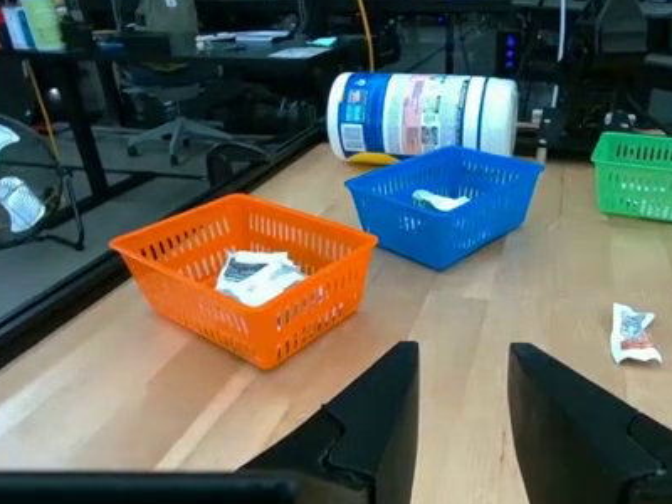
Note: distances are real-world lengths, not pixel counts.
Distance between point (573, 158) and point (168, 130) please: 293.4 centimeters or so.
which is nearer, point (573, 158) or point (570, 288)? Point (570, 288) is closer.
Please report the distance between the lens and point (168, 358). Maybe 37.1 centimeters.
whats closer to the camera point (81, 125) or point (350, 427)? The closer one is point (350, 427).
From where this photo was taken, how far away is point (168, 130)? 327.9 centimeters from the camera.
